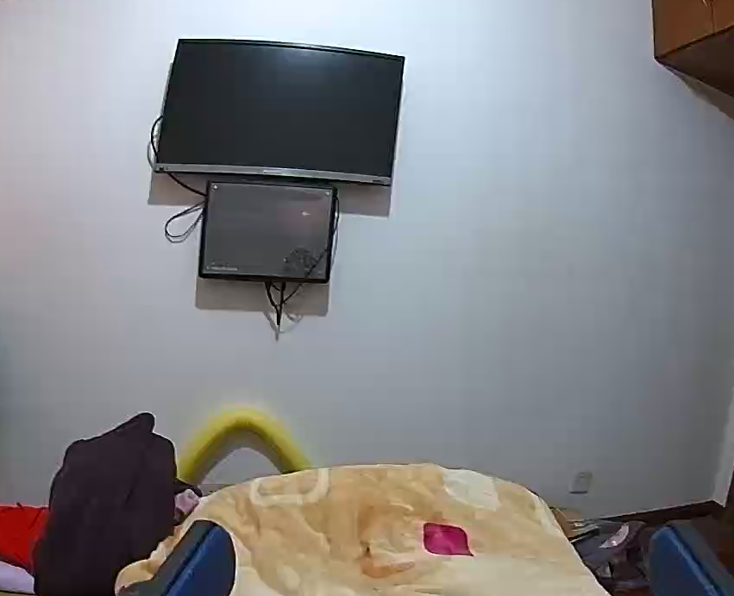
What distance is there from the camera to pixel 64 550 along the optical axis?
0.73 meters

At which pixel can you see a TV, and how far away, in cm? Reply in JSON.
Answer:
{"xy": [279, 109], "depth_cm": 154.5}

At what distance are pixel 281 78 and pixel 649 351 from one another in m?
1.70

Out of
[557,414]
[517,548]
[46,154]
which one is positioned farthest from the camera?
[557,414]

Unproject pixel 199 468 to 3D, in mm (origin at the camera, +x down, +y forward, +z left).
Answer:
(525, 1583, 551)

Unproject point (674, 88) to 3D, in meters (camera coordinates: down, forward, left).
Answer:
(-0.968, 1.894, -1.274)

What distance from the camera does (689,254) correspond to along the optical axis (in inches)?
76.22

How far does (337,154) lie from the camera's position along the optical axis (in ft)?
5.21

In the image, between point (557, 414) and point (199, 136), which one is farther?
point (557, 414)

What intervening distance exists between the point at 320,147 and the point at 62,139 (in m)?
0.87

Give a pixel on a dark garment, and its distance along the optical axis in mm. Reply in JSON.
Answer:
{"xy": [106, 511], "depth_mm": 799}

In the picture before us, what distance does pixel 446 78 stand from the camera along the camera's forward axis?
171.1cm

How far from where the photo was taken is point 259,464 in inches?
64.49

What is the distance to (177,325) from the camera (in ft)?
5.22

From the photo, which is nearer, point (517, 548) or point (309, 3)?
point (517, 548)

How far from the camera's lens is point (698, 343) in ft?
6.46

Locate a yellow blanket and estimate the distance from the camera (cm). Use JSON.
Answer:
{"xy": [374, 528], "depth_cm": 84.9}

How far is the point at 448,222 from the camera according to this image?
5.692ft

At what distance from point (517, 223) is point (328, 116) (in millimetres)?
737

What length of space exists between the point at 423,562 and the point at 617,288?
4.877ft
